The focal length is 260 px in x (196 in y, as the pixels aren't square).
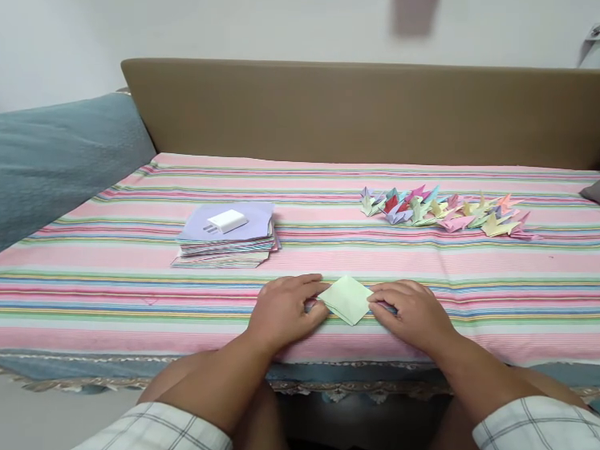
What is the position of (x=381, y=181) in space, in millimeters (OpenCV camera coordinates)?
(238, -168, 703)

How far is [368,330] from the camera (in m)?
0.348

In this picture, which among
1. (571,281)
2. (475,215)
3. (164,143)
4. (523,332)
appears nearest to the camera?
(523,332)

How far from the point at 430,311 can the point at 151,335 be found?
0.373 m

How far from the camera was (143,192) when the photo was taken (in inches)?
28.45

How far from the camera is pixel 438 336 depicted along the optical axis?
283 mm

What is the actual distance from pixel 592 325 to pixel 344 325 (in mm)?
341

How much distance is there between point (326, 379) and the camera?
49.0 cm

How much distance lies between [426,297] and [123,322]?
0.410m

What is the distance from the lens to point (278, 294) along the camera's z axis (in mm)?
335

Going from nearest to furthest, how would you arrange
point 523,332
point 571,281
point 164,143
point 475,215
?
point 523,332 → point 571,281 → point 475,215 → point 164,143

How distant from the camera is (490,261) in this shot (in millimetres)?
409

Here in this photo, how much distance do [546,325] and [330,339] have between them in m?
0.296

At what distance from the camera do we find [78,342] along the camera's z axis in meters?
0.437

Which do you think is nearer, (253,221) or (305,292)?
(305,292)

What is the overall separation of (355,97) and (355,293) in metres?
0.670

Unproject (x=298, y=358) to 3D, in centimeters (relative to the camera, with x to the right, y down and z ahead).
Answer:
(0.2, 24.1, 37.3)

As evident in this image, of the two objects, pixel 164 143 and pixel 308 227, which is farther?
pixel 164 143

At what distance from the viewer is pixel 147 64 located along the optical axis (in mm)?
728

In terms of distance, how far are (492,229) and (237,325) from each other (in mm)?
492

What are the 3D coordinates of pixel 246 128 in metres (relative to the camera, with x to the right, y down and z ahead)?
(-0.149, -0.372, 0.757)

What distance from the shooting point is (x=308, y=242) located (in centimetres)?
49.1
